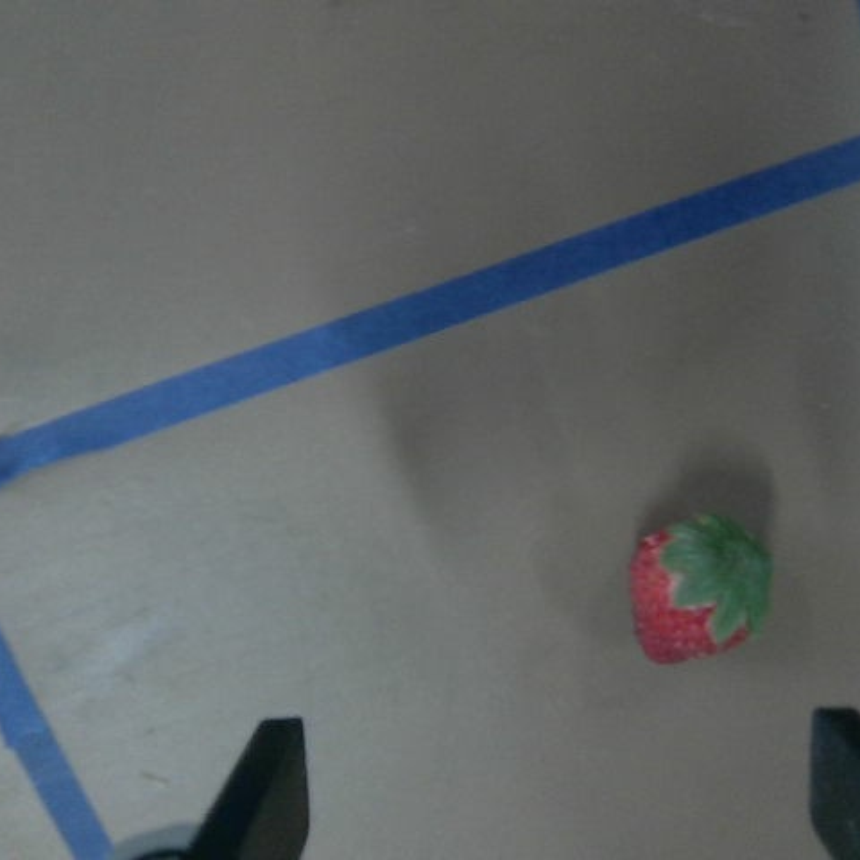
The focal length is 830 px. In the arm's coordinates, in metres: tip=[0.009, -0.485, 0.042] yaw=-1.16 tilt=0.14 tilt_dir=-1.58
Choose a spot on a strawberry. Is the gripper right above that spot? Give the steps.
Strawberry: at (699, 572)
Going straight down, the gripper lands at: (514, 631)
Offset right in the image ≈ 0.036 m
Offset up in the image ≈ 0.023 m
Image right, in the arm's axes = (cos(yaw), sin(yaw)) = (cos(-1.16), sin(-1.16)) = (0.399, -0.917)
Image up, in the arm's axes = (-sin(yaw), cos(yaw)) = (0.917, 0.399)
Move = offset right * image right + offset up * image up = 0.036 * (0.399, -0.917) + 0.023 * (0.917, 0.399) = (0.035, -0.024) m
Target = tip + move = (0.009, -0.485) + (0.035, -0.024) = (0.044, -0.509) m
Length of the move = sqrt(0.035^2 + (-0.024)^2) = 0.042 m
Lined up (within 0.02 m)? 0.042 >= 0.02, so no
